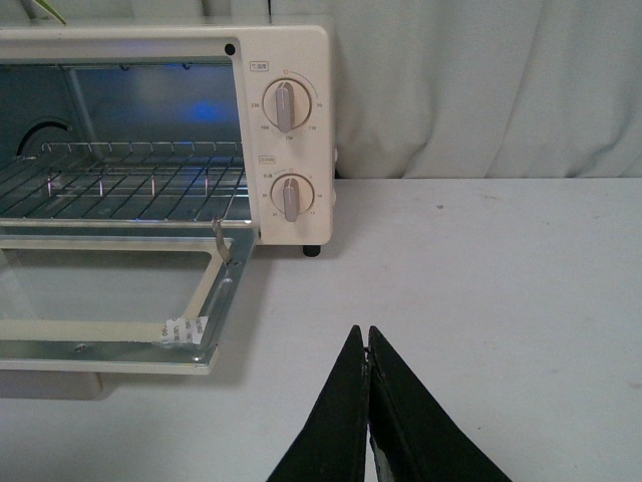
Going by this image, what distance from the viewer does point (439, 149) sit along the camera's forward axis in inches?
20.47

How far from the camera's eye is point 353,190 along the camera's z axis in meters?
0.521

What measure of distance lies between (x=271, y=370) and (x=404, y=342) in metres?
0.101

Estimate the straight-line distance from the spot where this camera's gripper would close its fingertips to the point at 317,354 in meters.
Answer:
0.199

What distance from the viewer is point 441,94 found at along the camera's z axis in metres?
0.477

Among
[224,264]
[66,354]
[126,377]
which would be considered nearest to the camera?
[66,354]

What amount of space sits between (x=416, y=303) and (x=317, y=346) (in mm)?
97

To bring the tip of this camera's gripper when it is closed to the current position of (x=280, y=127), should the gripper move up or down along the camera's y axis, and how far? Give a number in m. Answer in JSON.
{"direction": "up", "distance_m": 0.111}

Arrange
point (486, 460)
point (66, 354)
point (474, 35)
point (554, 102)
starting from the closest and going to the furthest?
1. point (486, 460)
2. point (66, 354)
3. point (474, 35)
4. point (554, 102)

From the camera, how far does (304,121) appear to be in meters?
0.302

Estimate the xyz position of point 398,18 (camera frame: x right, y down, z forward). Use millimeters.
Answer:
(85, -250, 436)

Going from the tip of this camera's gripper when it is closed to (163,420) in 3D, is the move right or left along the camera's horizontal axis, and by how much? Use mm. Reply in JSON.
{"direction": "left", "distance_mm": 107}

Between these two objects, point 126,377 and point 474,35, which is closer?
point 126,377

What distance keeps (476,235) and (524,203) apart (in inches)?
4.12

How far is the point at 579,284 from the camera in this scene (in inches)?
14.09

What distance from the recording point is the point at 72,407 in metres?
0.256

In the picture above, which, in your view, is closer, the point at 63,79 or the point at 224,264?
the point at 224,264

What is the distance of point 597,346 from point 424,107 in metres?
0.322

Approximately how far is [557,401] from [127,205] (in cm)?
41.5

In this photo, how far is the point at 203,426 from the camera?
244 millimetres

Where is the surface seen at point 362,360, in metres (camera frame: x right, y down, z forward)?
(0.009, 0.024, 0.083)

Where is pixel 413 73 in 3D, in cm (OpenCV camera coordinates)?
(10.9, -20.3, 46.9)

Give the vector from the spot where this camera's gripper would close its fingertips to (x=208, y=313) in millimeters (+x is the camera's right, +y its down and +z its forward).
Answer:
(-84, 23, 167)

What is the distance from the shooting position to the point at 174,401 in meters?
0.259

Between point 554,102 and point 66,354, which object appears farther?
point 554,102

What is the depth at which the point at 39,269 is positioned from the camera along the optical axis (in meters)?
0.380

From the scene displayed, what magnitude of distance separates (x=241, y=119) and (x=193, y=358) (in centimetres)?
17.9
